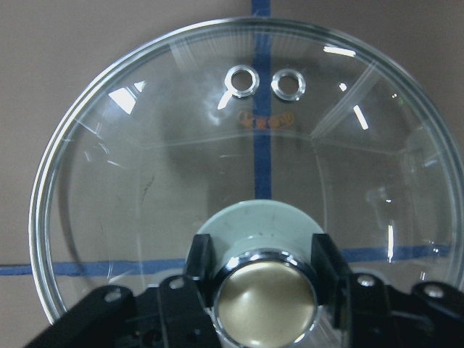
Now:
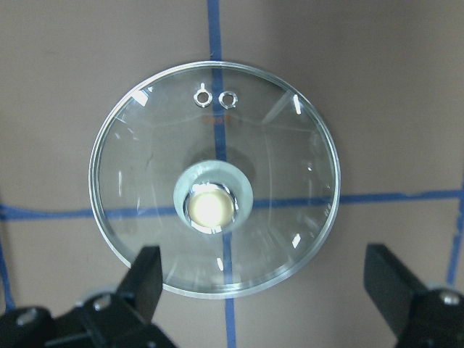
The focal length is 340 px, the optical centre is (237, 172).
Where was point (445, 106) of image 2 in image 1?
out of view
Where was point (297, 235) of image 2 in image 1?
hidden
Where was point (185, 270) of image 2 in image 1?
hidden
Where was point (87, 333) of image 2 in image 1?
on the gripper
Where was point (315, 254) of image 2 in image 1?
hidden
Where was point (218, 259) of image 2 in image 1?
hidden
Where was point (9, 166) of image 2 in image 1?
out of view
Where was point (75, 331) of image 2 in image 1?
on the gripper
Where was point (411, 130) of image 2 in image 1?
out of view
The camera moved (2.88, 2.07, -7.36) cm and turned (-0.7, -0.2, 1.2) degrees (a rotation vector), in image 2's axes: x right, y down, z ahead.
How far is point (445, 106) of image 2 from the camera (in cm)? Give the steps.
Same point in image 1: out of view, so can't triangulate
Estimated depth: about 29.4 cm
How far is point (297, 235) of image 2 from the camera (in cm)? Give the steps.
Same point in image 1: hidden, so can't triangulate
Estimated depth: about 32.1 cm
